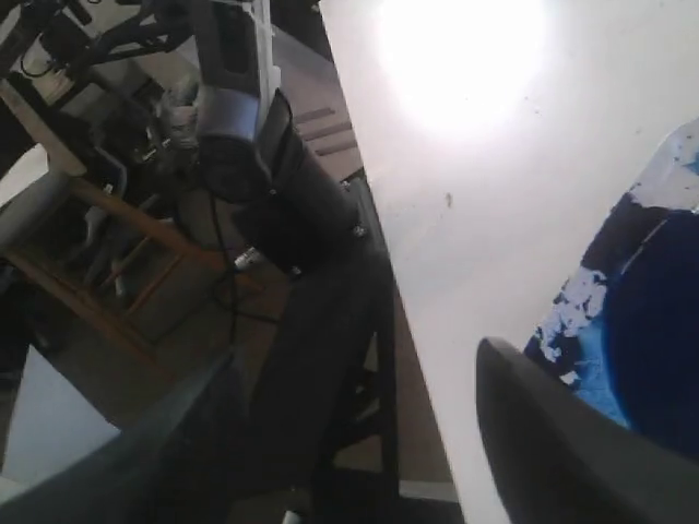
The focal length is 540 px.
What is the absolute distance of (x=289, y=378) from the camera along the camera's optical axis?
0.454 meters

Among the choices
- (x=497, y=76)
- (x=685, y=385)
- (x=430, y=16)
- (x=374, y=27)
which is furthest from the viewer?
(x=374, y=27)

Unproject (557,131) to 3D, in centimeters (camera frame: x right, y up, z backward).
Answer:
(18.0, 9.2, -46.6)

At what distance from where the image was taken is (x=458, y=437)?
1.131ft

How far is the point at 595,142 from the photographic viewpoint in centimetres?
43.3

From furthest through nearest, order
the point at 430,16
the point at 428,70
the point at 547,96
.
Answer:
the point at 430,16, the point at 428,70, the point at 547,96

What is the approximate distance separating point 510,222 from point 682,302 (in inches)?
5.71

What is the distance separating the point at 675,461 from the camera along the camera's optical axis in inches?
2.74

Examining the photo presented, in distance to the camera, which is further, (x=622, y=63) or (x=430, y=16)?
(x=430, y=16)

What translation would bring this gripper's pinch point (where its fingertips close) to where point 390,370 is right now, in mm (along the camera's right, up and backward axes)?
(31, -67, -291)

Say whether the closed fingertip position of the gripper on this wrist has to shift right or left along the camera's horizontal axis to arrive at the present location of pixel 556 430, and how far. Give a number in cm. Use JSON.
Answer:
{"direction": "right", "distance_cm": 2.9}

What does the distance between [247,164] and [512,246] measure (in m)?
0.217

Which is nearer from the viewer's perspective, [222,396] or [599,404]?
[222,396]

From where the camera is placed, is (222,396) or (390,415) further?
(390,415)

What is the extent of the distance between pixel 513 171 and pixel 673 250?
15.7 cm

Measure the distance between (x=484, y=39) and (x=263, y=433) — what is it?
19.17 inches

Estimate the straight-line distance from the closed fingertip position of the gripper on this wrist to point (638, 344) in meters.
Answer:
0.252

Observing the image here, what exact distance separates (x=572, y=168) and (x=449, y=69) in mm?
254

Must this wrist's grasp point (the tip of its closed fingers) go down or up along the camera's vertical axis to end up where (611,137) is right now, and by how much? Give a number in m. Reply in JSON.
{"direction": "up", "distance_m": 0.114}

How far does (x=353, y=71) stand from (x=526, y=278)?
49.4cm

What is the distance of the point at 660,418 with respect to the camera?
280 millimetres

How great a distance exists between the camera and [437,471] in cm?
34.1

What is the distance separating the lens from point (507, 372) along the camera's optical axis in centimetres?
9.8

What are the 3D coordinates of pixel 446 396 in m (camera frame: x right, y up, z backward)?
(0.067, -0.108, -0.368)

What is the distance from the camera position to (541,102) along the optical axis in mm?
500

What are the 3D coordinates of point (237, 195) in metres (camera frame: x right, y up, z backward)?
(-0.093, 0.036, -0.451)

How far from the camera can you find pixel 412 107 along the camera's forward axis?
0.628 metres
